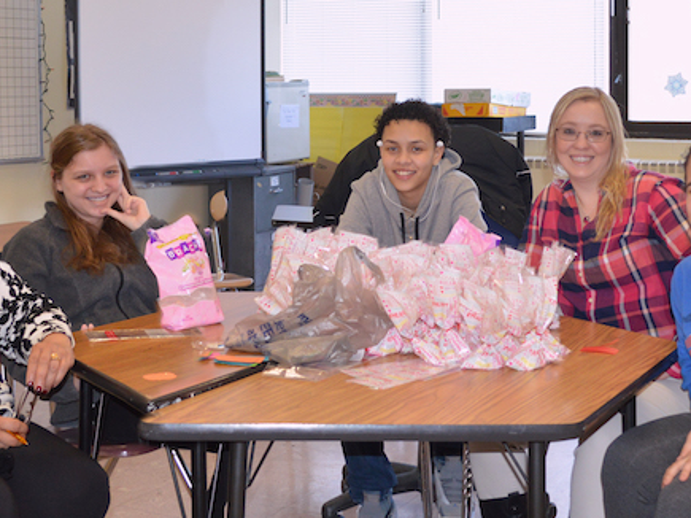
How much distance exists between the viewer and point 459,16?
603cm

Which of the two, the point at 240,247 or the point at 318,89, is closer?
the point at 240,247

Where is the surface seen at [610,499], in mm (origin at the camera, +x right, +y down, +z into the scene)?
(500, 454, 1780)

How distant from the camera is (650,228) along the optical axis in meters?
2.29

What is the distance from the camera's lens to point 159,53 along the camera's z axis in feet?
15.1

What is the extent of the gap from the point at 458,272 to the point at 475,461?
62 cm

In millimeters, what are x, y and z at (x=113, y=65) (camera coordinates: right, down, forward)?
(-1091, -909, 4334)

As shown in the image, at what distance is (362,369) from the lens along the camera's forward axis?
5.76ft

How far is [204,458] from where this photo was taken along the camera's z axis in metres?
1.85

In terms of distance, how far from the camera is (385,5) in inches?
246

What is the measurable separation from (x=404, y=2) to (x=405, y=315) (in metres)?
4.76

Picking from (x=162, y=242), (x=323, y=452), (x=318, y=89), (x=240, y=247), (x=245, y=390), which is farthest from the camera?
(x=318, y=89)

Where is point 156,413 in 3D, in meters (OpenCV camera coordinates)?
(-0.30, 0.25, 1.49)

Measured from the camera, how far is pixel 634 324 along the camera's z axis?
7.48 ft

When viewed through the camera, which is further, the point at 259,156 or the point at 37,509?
the point at 259,156

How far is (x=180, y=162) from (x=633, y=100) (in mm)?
2706

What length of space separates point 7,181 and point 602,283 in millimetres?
3043

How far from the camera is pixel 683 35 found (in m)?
5.28

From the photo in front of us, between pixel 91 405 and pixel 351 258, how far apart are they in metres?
0.72

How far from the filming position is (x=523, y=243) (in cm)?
253

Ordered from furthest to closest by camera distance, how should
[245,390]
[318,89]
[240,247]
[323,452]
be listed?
[318,89] > [240,247] > [323,452] > [245,390]

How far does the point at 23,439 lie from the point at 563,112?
5.10 ft
